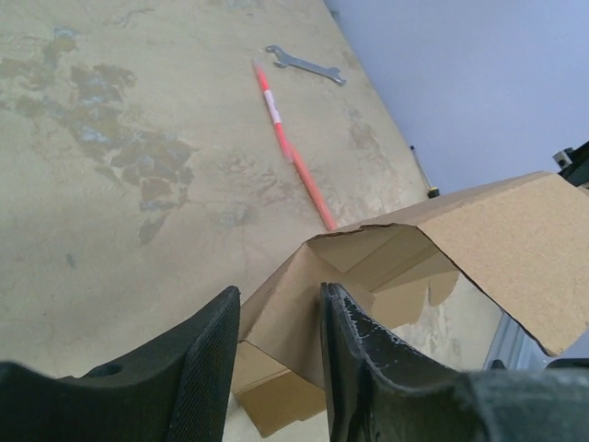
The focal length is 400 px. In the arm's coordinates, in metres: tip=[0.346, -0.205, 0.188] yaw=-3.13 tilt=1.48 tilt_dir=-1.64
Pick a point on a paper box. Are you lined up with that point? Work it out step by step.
Paper box: pixel (528, 232)
Spot straight below the gripper: (266, 299)
Gap right in the picture ≈ 0.040 m
Gap up in the picture ≈ 0.005 m
Picture right, in the arm's axes = (cos(yaw), sin(yaw)) = (cos(-3.13), sin(-3.13)) = (-1.000, -0.012)
Picture up, in the arm's axes = (-sin(yaw), cos(yaw)) = (0.012, -1.000)
Move = gap right × picture right + gap up × picture up = 0.040 × (-1.000, -0.012) + 0.005 × (0.012, -1.000) = (-0.040, -0.005) m
Goal = tip + move = (0.346, -0.205) + (-0.040, -0.005) = (0.306, -0.210) m
Length of the move = √((-0.040)² + (-0.005)²) = 0.040 m
Lined up (within 0.02 m)? 0.040 ≥ 0.02, so no
